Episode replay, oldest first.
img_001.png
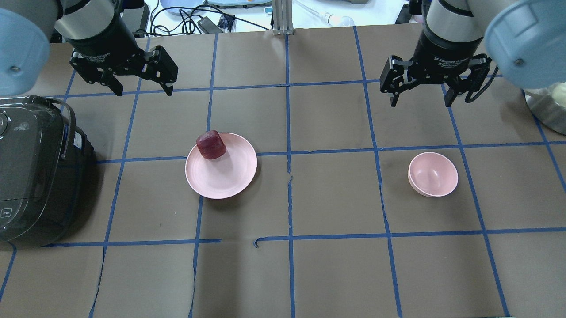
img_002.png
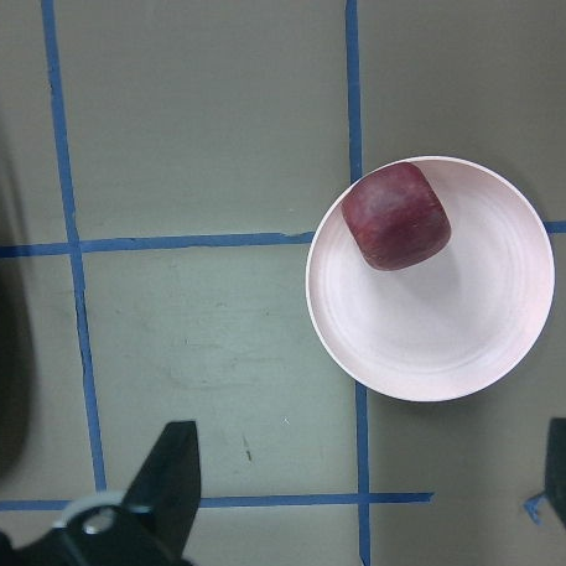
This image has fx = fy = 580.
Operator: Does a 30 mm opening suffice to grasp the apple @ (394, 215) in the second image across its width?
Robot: No
